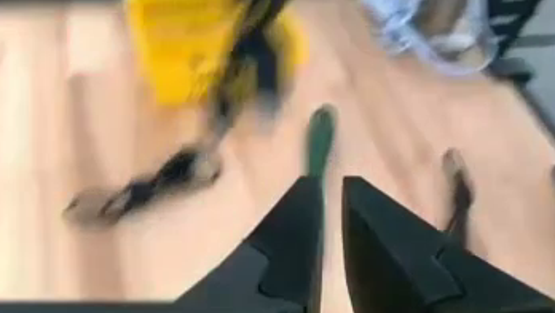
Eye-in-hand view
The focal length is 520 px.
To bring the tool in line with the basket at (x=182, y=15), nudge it left.
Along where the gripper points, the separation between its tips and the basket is 0.409m.
